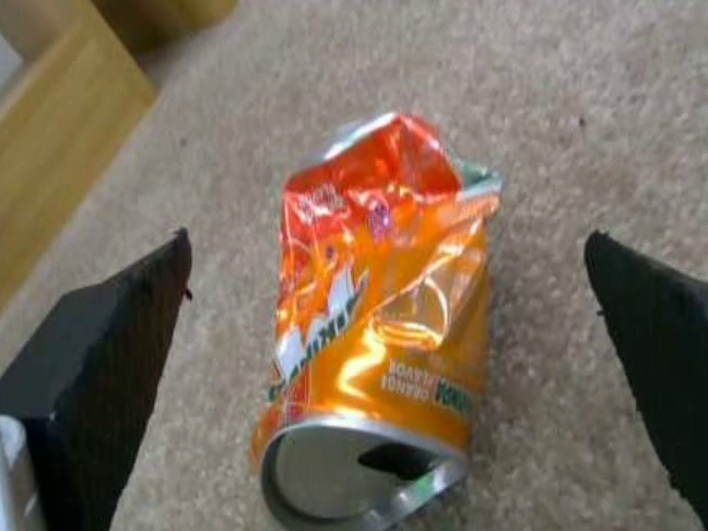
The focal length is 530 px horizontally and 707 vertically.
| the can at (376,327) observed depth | 5.7 in |
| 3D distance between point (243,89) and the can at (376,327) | 14.4 in |
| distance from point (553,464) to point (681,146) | 3.9 in |
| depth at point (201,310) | 12.7 in |
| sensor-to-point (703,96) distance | 7.6 in |
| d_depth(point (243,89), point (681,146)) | 11.1 in |
